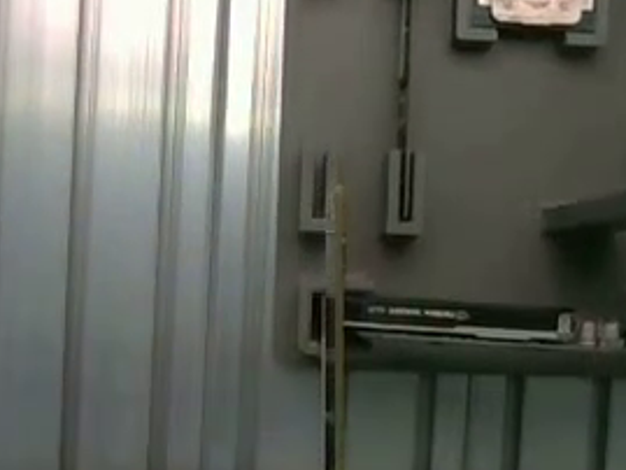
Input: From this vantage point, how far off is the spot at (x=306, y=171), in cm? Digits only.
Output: 39.7
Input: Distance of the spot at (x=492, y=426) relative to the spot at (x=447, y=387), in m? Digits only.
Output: 0.027
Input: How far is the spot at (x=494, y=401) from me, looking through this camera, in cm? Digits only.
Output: 41.2
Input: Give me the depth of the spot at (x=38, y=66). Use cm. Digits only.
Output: 40.9
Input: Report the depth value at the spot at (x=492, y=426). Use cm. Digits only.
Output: 41.1
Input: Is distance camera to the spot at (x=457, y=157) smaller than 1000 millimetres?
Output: yep
